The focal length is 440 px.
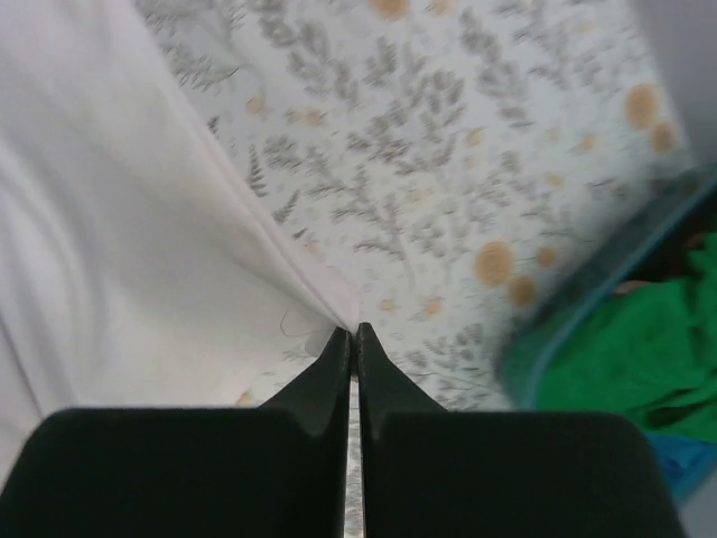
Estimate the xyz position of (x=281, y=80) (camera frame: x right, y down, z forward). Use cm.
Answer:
(-5.2, -13.1, 29.7)

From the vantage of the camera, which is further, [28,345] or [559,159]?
[559,159]

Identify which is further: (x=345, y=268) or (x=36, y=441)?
(x=345, y=268)

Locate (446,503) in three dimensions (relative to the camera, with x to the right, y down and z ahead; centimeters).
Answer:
(0.6, 1.5, 2.9)

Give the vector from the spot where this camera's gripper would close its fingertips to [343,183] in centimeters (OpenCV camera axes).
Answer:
(-1.0, -8.6, 17.6)

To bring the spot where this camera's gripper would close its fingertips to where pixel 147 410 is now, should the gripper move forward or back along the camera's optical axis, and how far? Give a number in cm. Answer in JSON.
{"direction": "back", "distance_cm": 11.5}

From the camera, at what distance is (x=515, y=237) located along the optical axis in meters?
0.383

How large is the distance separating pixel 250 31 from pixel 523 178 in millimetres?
242

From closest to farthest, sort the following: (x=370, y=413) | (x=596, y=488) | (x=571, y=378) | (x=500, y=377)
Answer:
(x=596, y=488)
(x=370, y=413)
(x=571, y=378)
(x=500, y=377)

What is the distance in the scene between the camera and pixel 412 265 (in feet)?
1.171

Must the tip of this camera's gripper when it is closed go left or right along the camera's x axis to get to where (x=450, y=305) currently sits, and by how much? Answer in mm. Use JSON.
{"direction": "right", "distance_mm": 80}

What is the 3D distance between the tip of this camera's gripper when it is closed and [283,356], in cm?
20.1

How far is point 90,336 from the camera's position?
0.955 feet

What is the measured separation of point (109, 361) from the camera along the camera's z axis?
0.979 ft

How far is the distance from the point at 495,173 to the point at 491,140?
2.7 cm

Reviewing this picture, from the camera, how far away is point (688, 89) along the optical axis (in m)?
0.415

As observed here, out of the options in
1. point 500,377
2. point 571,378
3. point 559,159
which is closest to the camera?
point 571,378

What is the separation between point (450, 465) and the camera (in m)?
0.031

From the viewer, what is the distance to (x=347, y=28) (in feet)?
0.998

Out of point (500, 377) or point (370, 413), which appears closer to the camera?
point (370, 413)

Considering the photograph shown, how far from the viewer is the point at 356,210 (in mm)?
332

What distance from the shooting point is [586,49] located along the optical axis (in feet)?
1.209

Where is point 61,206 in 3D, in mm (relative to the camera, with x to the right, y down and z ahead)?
(-185, -42, 271)

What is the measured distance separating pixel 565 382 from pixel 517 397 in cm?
4.3

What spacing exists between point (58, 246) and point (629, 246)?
16.50 inches

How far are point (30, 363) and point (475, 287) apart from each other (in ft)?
1.091

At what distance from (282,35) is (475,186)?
0.604 feet
